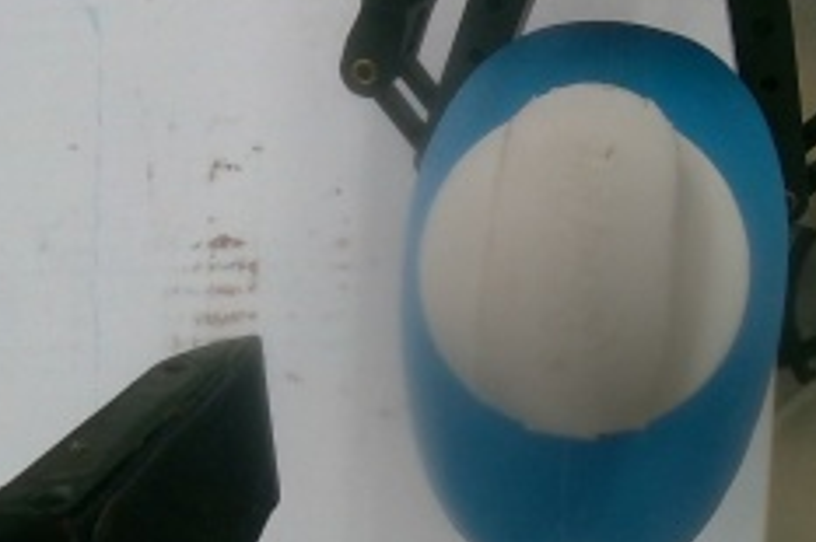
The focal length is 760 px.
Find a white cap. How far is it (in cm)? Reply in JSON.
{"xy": [583, 260], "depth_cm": 7.7}
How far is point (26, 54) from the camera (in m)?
0.35
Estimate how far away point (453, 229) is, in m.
0.08
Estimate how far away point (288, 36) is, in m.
0.33
